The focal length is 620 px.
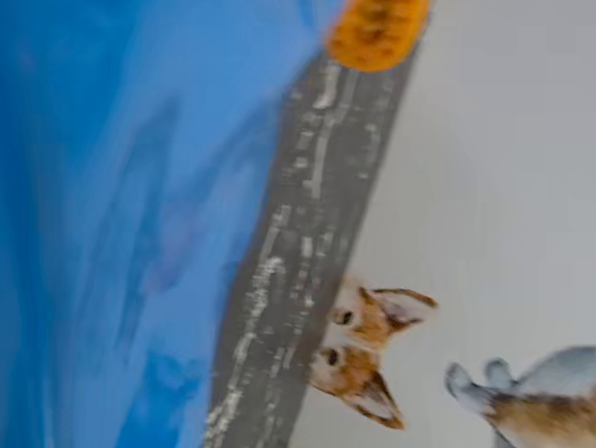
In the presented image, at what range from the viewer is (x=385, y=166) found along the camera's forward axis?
824 millimetres

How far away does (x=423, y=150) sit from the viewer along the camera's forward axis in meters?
0.82

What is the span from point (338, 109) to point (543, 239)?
309mm

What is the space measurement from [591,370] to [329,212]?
307mm

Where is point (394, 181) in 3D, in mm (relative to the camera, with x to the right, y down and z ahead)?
(98, -46, 820)

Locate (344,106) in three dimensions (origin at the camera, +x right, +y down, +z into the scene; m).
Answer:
(0.032, -0.094, 0.587)

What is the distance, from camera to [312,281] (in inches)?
25.68

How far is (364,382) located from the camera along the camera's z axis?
0.79 meters

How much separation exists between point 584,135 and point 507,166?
0.07 metres

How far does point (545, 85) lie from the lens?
0.80 meters

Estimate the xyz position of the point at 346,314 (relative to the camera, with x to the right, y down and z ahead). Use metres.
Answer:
(0.048, 0.101, 0.809)

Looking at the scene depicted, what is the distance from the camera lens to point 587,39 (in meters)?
0.80

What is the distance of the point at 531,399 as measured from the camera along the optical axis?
75.9 centimetres

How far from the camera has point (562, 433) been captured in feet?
2.46

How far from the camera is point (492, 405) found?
76.5cm
